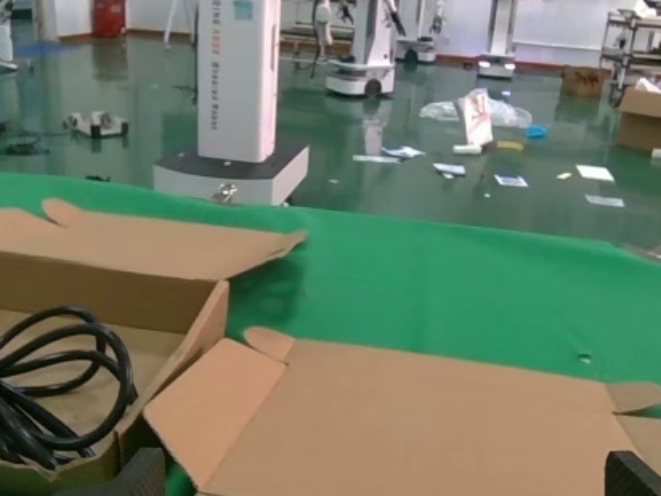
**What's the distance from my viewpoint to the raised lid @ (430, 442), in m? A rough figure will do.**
~0.39 metres.

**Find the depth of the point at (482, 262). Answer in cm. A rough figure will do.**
~69 centimetres.

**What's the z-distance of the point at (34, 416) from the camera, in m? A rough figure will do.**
~0.38 metres.

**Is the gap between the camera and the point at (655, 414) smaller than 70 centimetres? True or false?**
True.

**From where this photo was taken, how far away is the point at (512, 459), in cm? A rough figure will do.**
~38 centimetres.

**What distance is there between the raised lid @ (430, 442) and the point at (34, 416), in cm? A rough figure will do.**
~24 centimetres.

